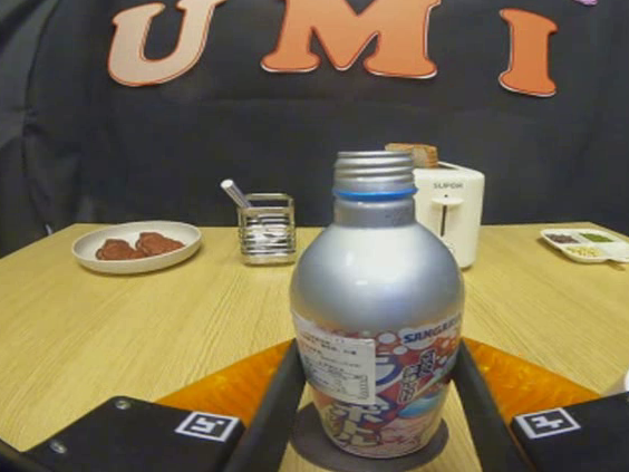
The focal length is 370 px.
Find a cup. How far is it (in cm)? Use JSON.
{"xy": [265, 219], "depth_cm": 48.6}
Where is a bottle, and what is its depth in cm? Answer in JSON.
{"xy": [375, 286], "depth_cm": 10.5}
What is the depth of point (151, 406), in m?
0.07
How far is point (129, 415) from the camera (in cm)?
6.7
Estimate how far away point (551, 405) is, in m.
0.08
